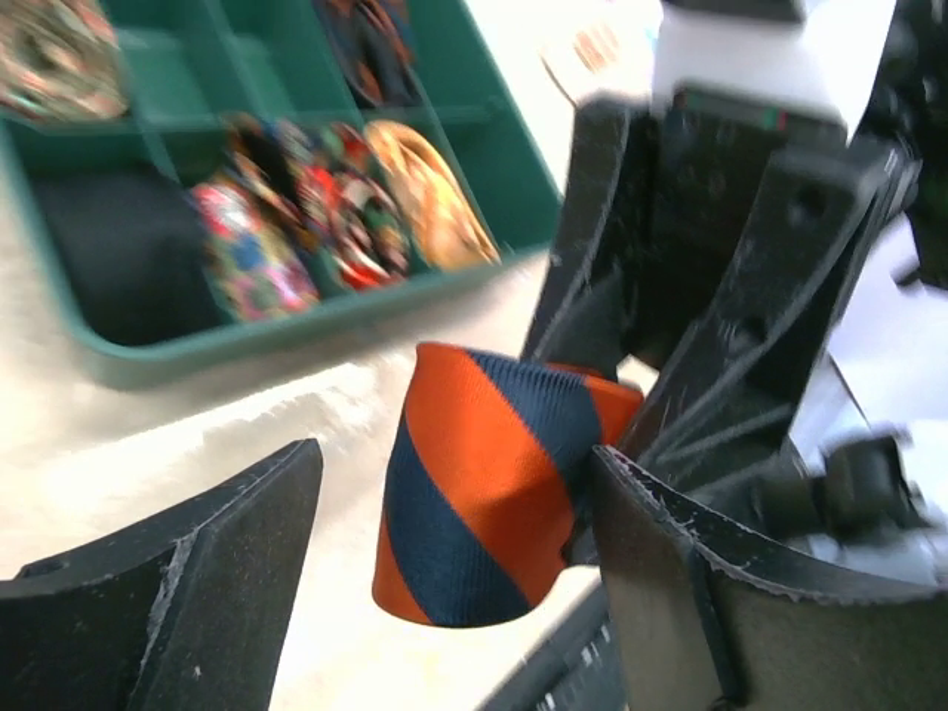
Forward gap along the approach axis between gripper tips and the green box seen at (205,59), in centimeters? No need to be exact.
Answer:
28 cm
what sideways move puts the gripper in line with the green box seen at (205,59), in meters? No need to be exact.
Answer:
0.16 m to the left
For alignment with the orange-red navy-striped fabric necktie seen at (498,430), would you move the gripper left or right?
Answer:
right
